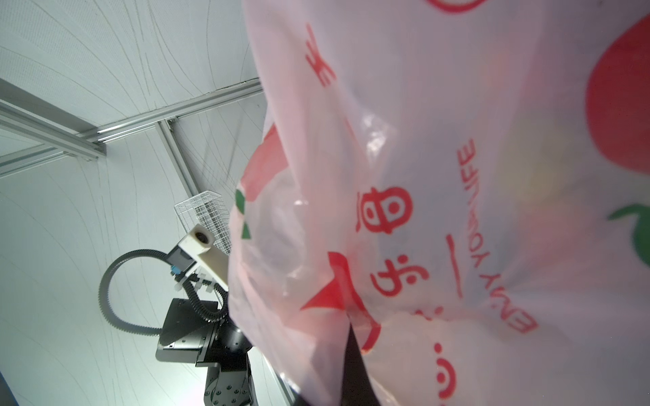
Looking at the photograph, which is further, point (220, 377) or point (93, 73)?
point (93, 73)

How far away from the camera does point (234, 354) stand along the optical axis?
1.069 feet

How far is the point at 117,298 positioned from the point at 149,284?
2.88 inches

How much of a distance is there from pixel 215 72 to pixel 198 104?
0.116 metres

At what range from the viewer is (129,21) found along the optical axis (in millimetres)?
397

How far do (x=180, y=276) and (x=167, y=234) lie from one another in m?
0.423

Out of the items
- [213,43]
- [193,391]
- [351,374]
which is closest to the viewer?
[351,374]

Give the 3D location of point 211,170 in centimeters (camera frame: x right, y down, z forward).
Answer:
(-37.6, -7.7, 69.2)

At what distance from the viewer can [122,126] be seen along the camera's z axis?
613 mm

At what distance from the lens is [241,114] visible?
73.0 cm

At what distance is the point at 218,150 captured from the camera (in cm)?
70.2

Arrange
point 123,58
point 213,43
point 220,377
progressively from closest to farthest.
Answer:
point 220,377 < point 123,58 < point 213,43

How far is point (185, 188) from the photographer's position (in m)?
0.652

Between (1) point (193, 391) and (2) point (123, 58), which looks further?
(1) point (193, 391)

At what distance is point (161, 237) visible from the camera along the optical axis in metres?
0.633

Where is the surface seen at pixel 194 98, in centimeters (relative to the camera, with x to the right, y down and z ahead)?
(-41.0, -27.1, 66.3)

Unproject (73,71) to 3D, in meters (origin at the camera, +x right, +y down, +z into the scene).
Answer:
(-0.496, -0.222, 0.430)

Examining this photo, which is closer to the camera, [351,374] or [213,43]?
[351,374]

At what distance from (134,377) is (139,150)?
56.2 centimetres

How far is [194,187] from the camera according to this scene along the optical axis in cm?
66.2

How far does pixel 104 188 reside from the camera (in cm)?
60.9

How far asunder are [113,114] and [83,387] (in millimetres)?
635

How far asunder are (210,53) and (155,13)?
14.3 cm
